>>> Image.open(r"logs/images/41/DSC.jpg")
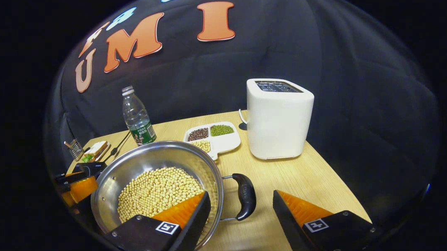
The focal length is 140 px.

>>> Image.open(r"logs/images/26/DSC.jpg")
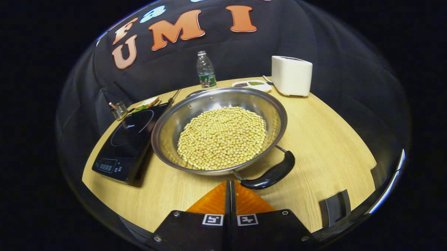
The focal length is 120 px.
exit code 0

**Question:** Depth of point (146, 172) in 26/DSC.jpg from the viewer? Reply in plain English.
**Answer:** The depth is 19.6 cm.

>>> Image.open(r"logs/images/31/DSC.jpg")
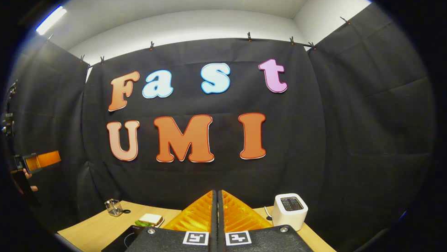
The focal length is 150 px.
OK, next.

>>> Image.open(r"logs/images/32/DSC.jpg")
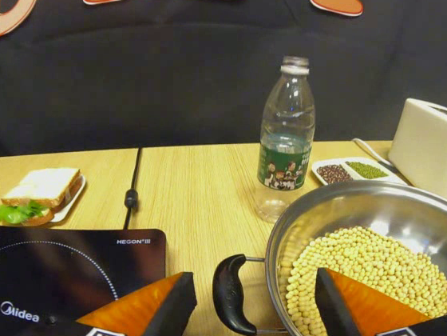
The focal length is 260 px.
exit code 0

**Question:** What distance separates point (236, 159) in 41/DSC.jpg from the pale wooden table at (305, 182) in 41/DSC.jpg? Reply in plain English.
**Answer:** Straight line: 15.4 cm.

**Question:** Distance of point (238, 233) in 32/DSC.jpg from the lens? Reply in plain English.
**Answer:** Estimated at 31.9 cm.

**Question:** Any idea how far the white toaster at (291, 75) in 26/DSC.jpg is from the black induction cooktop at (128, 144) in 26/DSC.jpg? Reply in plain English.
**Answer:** roughly 52.0 cm

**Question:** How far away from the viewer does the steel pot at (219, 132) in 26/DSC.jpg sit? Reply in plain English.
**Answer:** 24.1 cm.

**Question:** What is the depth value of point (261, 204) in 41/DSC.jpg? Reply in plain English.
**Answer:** Point (261, 204) in 41/DSC.jpg sits about 16.6 cm away.

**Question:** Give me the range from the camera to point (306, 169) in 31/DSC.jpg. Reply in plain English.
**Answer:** Point (306, 169) in 31/DSC.jpg sits about 80.3 cm away.

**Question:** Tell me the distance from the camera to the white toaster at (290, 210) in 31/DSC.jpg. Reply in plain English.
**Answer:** Approximately 43.0 cm.

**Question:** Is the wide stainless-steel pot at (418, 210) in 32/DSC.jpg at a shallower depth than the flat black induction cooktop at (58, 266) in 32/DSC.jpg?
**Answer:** no

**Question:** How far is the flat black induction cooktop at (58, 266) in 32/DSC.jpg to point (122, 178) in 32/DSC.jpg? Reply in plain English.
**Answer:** Around 25.6 cm.

